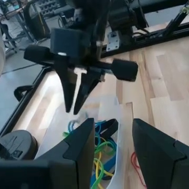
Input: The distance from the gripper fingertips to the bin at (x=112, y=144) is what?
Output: The straight-line distance between the gripper tips and the bin at (x=112, y=144) is 231 mm.
